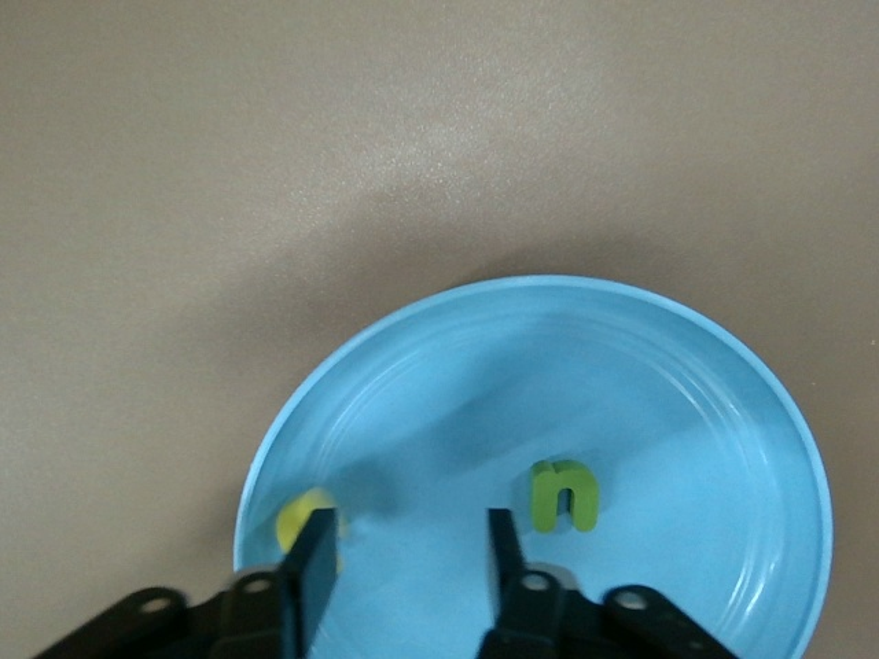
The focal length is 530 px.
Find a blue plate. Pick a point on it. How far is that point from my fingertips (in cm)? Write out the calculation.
Where the fingertips would meet: pixel (410, 536), depth: about 16.4 cm
Blue plate: pixel (426, 422), depth: about 18.3 cm
Forward = object depth - fingertip depth = 18.3 - 16.4 = 1.9 cm
Right of the fingertips: about 0.4 cm
Down from the fingertips: about -3.2 cm
Straight-line distance = sqrt(forward^2 + right^2 + down^2) = sqrt(1.9^2 + 0.4^2 + (-3.2)^2) = 3.7 cm
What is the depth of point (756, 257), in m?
0.182
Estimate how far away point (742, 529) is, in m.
0.188
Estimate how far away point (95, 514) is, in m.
0.193
